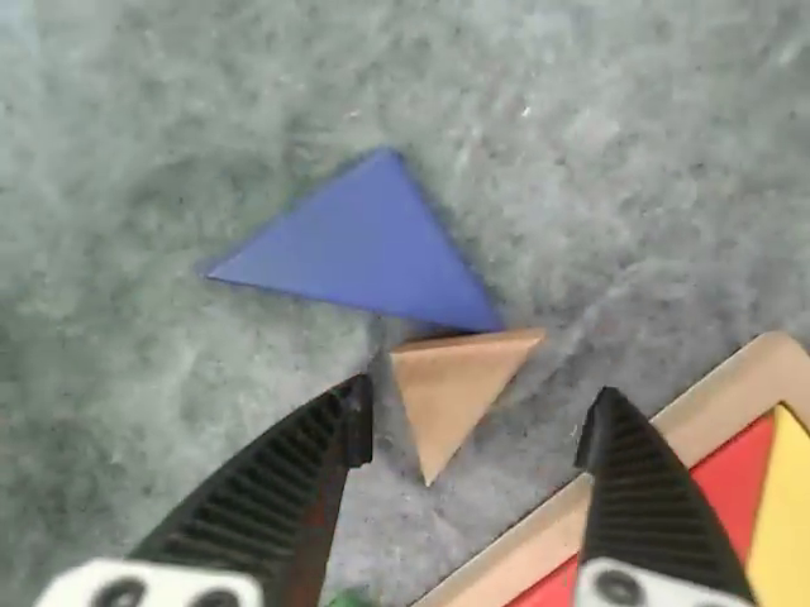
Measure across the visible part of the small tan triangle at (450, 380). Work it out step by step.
Real size ≈ 2.3 cm
Opposite edges: (404, 344), (488, 409)
Size in the image = √((488 − 404)² + (409 − 344)²) = 106 px
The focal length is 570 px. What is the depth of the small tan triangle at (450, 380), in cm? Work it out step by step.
Depth = focal length × real size / size in the image = 570 × 2.3 / 106 = 12.4 cm
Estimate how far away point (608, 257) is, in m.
0.13
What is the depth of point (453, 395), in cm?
12.5
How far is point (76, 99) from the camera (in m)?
0.12
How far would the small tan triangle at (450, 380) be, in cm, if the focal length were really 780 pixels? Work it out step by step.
Depth = focal length × real size / size in the image = 780 × 2.3 / 106 = 16.9 cm
